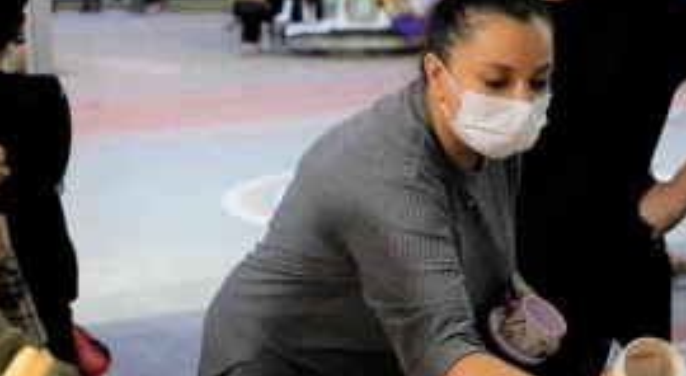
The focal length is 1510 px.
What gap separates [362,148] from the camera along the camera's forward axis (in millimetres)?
2009

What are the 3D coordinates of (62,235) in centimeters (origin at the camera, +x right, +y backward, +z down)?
(-64, -351, 11)

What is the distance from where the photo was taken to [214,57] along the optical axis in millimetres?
15917

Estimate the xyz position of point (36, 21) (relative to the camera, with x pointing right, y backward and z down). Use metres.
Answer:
(-0.90, -4.51, -0.49)

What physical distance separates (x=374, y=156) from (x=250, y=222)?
5157 mm

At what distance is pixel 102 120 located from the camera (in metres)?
11.0

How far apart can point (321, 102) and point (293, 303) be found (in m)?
9.90

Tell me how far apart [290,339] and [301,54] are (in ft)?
46.9

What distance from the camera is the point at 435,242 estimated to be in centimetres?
191

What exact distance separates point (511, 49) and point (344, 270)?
389 mm

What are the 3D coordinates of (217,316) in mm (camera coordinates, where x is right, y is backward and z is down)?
(-189, -2286, 193)

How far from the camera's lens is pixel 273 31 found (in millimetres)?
17178

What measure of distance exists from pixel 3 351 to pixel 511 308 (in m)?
0.89

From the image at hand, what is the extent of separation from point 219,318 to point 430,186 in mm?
467

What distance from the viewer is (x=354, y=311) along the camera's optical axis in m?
2.13

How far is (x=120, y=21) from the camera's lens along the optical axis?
2138 cm

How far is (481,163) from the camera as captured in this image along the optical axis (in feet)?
7.04

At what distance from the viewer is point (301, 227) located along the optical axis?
2.09 metres
